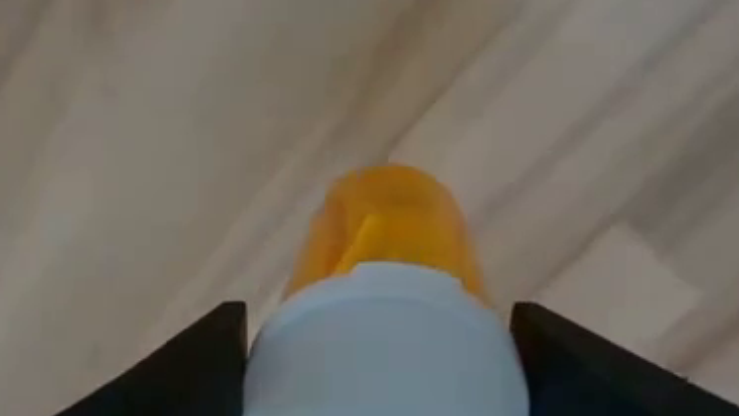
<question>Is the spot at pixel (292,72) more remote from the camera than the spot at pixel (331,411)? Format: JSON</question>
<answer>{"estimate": true}</answer>
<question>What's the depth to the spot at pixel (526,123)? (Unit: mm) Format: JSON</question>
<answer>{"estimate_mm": 203}</answer>
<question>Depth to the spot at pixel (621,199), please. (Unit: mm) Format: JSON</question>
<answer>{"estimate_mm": 210}</answer>
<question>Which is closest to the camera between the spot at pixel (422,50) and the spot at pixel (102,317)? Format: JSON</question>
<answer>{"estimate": "spot at pixel (422,50)"}</answer>
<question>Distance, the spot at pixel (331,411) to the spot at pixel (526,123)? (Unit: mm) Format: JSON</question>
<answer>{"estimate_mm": 133}</answer>
